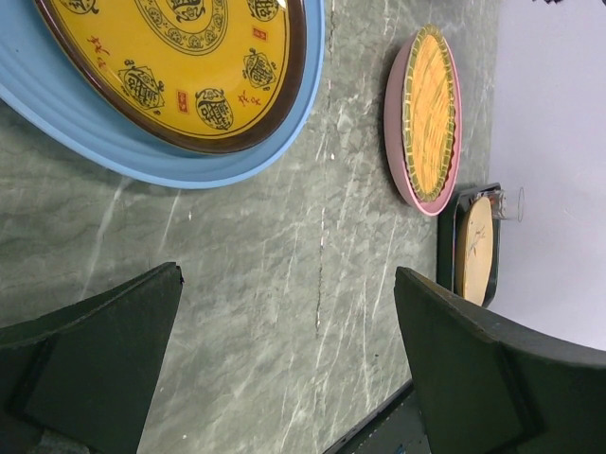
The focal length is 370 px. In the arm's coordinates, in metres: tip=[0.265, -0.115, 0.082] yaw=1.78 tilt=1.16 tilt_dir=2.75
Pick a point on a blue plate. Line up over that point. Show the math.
Blue plate: pixel (43, 87)
Where the gripper would land: (180, 260)
Offset right in the picture ≈ -0.070 m
Offset up in the picture ≈ 0.066 m
Picture right, in the arm's axes = (cos(yaw), sin(yaw)) = (cos(1.78), sin(1.78)) = (-0.208, 0.978)
Picture up, in the arm's axes = (-sin(yaw), cos(yaw)) = (-0.978, -0.208)
Move = offset right · picture right + offset up · picture up = -0.070 · (-0.208, 0.978) + 0.066 · (-0.978, -0.208) = (-0.050, -0.082) m
Target = tip + move = (0.265, -0.115) + (-0.050, -0.082) = (0.215, -0.197) m
Distance to move = √((-0.050)² + (-0.082)²) = 0.096 m
Already lined up (within 0.02 m)? 0.096 ≥ 0.02, so no
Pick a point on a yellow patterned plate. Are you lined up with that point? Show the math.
Yellow patterned plate: pixel (204, 73)
Where the gripper would land: (180, 260)
Offset right in the picture ≈ 0.005 m
Offset up in the picture ≈ 0.096 m
Picture right, in the arm's axes = (cos(yaw), sin(yaw)) = (cos(1.78), sin(1.78)) = (-0.208, 0.978)
Picture up, in the arm's axes = (-sin(yaw), cos(yaw)) = (-0.978, -0.208)
Move = offset right · picture right + offset up · picture up = 0.005 · (-0.208, 0.978) + 0.096 · (-0.978, -0.208) = (-0.095, -0.015) m
Target = tip + move = (0.265, -0.115) + (-0.095, -0.015) = (0.170, -0.130) m
Distance to move = √((-0.095)² + (-0.015)²) = 0.096 m
Lined up (within 0.02 m)? 0.096 ≥ 0.02, so no
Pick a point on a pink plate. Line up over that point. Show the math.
Pink plate: pixel (392, 113)
Where the gripper would land: (180, 260)
Offset right in the picture ≈ 0.204 m
Offset up in the picture ≈ 0.119 m
Picture right, in the arm's axes = (cos(yaw), sin(yaw)) = (cos(1.78), sin(1.78)) = (-0.208, 0.978)
Picture up, in the arm's axes = (-sin(yaw), cos(yaw)) = (-0.978, -0.208)
Move = offset right · picture right + offset up · picture up = 0.204 · (-0.208, 0.978) + 0.119 · (-0.978, -0.208) = (-0.159, 0.175) m
Target = tip + move = (0.265, -0.115) + (-0.159, 0.175) = (0.106, 0.060) m
Distance to move = √((-0.159)² + 0.175²) = 0.236 m
Already lined up (within 0.02 m)? 0.236 ≥ 0.02, so no
